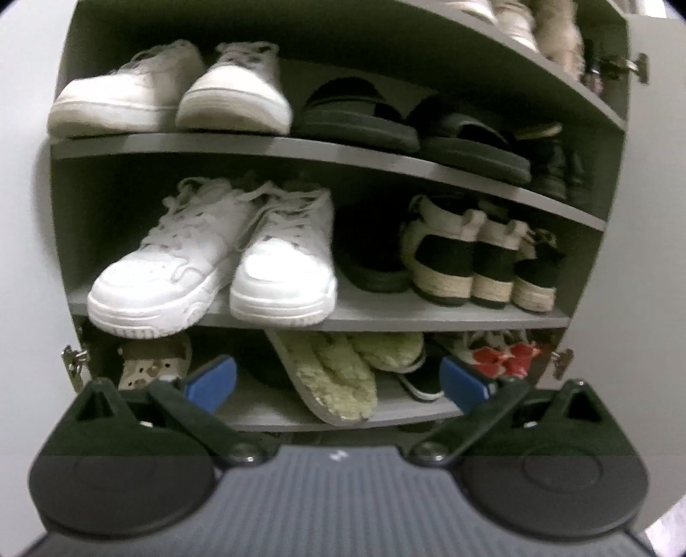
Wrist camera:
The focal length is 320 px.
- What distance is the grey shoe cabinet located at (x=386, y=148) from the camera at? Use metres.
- The depth is 0.273 m.
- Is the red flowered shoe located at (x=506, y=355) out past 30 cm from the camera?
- yep
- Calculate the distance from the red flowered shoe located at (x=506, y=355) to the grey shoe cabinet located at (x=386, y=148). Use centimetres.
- Estimated: 38.6 cm.
